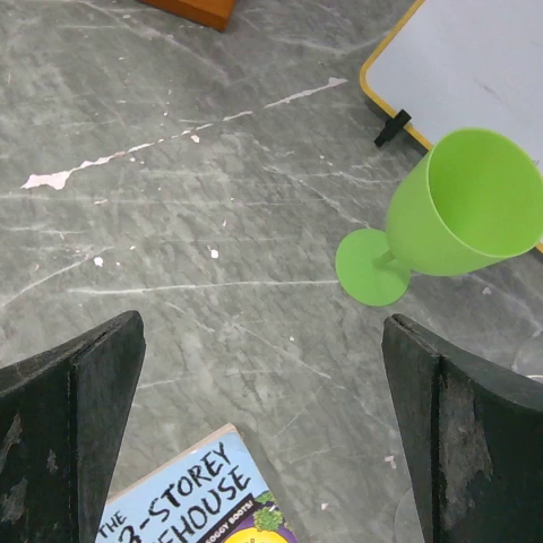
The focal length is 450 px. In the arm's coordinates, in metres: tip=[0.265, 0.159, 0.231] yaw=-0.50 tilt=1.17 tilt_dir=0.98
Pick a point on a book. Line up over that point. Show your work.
Book: at (209, 497)
Spot straight below the gripper: (217, 363)
Offset right in the picture ≈ -0.003 m
Offset up in the picture ≈ -0.094 m
Picture right, in the arm's axes = (cos(yaw), sin(yaw)) = (cos(-0.50), sin(-0.50)) = (0.878, -0.479)
Picture up, in the arm's axes = (-sin(yaw), cos(yaw)) = (0.479, 0.878)
Move = offset right × picture right + offset up × picture up = -0.003 × (0.878, -0.479) + (-0.094) × (0.479, 0.878) = (-0.048, -0.081) m
Target = tip + move = (0.265, 0.159) + (-0.048, -0.081) = (0.217, 0.078) m
Distance to move = √((-0.048)² + (-0.081)²) = 0.094 m
Lined up before the move (within 0.02 m)? 0.094 ≥ 0.02, so no
